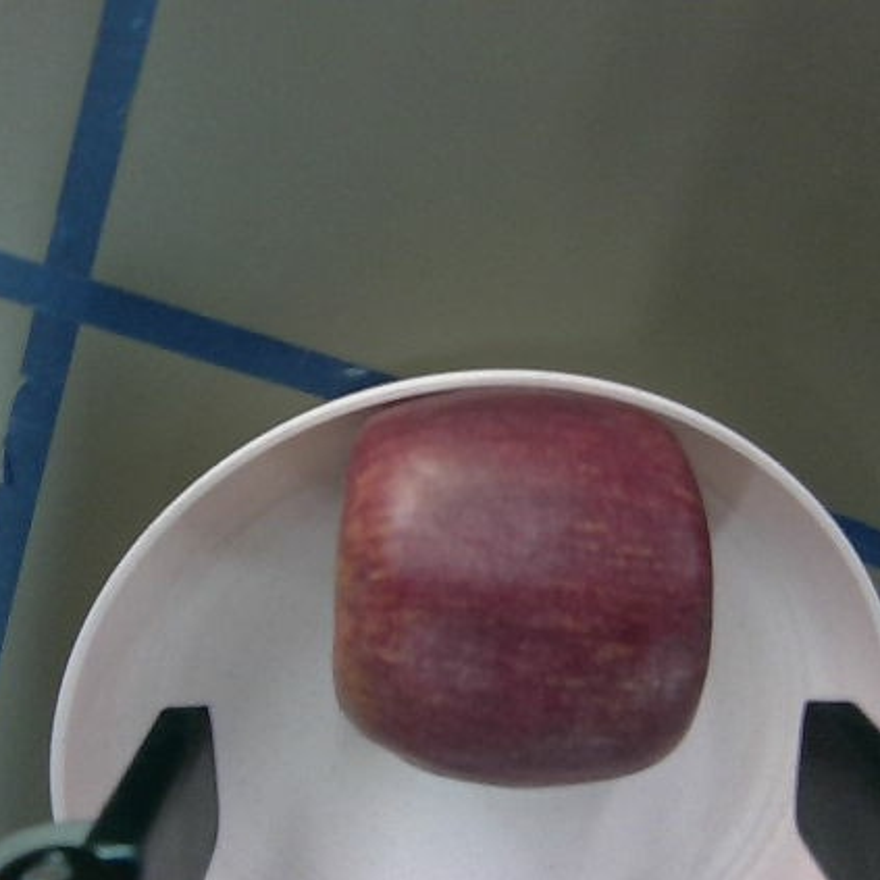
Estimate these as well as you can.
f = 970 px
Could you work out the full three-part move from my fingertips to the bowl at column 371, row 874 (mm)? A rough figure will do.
Shift 30 mm left, 80 mm down and 83 mm forward.
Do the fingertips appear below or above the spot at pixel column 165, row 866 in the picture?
In the picture, the fingertips are above the spot at pixel column 165, row 866.
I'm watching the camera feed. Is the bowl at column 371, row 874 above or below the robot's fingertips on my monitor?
In the frame, the bowl at column 371, row 874 is below the robot's fingertips.
